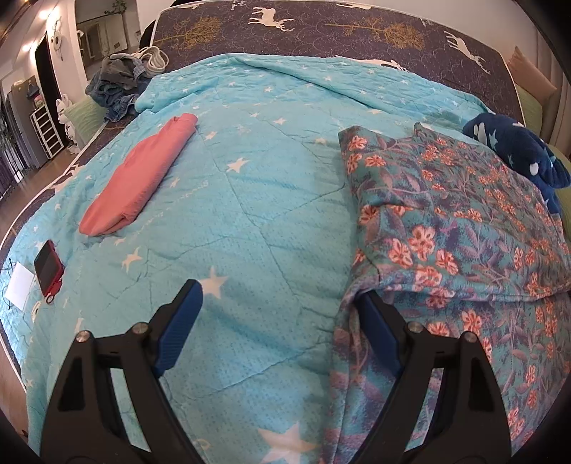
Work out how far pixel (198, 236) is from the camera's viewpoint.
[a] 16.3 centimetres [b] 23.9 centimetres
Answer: a
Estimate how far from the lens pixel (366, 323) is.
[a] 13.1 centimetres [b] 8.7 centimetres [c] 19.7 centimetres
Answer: b
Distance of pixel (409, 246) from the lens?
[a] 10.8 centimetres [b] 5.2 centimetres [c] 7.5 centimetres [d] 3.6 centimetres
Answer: a
